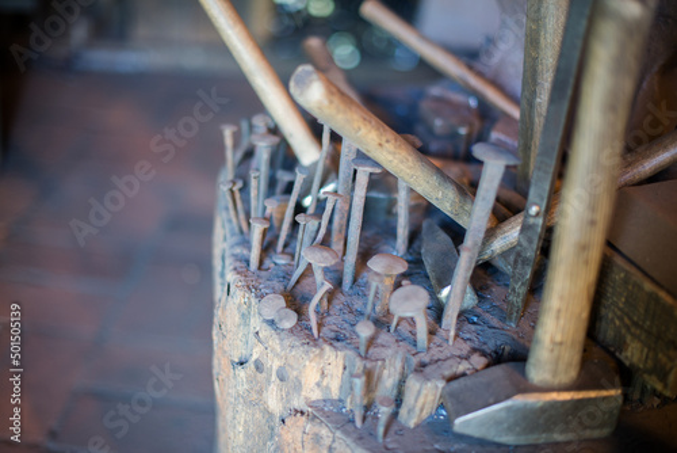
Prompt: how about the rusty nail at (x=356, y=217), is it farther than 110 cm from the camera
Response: nope

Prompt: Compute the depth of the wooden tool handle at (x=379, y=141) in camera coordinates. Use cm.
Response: 74.5 cm

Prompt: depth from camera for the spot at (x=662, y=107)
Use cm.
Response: 93.7 cm

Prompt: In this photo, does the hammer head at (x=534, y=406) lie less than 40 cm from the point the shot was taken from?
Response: nope

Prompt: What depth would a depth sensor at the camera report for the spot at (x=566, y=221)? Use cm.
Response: 69.0 cm

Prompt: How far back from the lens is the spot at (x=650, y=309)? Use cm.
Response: 75.2 cm

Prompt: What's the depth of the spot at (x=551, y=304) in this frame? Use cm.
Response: 71.4 cm

